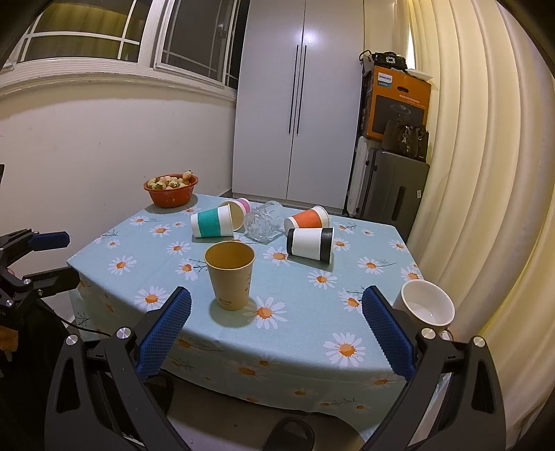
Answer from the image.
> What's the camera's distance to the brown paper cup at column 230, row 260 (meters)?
0.31 meters
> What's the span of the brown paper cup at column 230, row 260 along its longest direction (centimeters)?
10 centimeters
